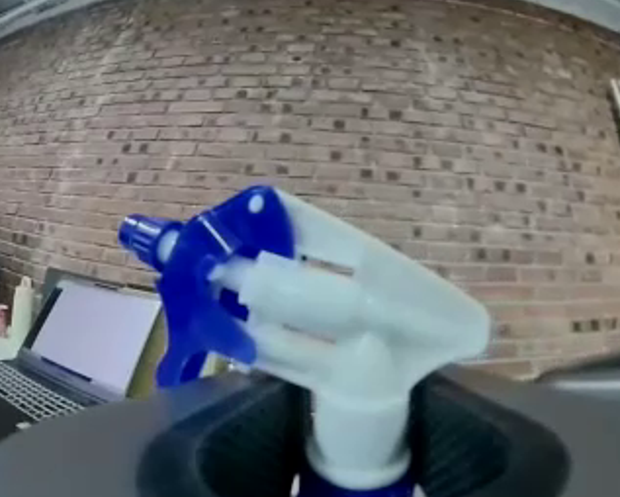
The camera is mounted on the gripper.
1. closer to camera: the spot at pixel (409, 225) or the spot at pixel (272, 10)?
the spot at pixel (409, 225)
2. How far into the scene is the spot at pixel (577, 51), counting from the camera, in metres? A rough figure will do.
about 0.86 m
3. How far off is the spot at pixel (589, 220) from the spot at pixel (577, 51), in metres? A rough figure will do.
about 0.86 m
